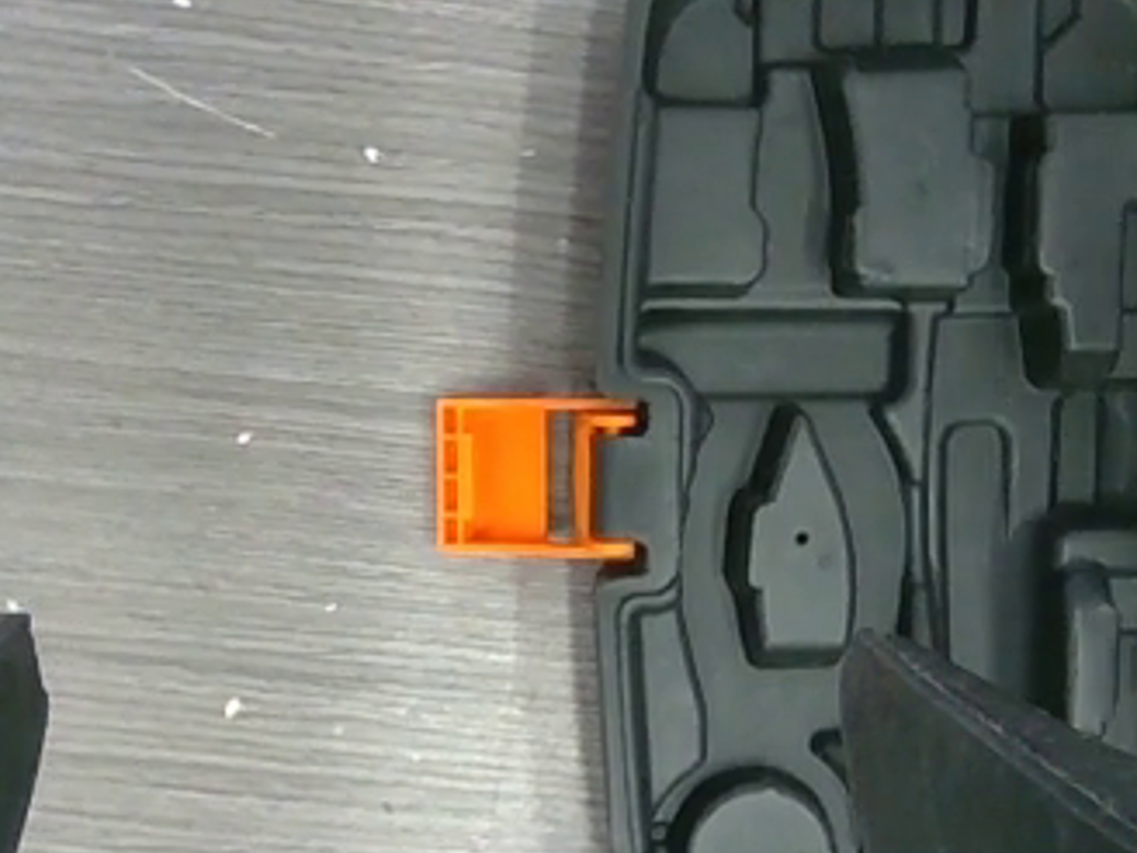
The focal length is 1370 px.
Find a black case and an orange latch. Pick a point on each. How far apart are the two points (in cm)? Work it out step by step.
Black case: pixel (1086, 317), depth ≈ 30.0 cm
Orange latch: pixel (507, 504), depth ≈ 31.6 cm
Offset across the image ≈ 13.4 cm
Depth offset = 31.6 − 30.0 = 1.6 cm
Total distance = √(offset across the image² + depth offset²) = √(13.4² + 1.6²) = 13.5 cm
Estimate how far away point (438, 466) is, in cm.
32.5
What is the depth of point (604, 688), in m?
0.30
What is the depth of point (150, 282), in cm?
31.9
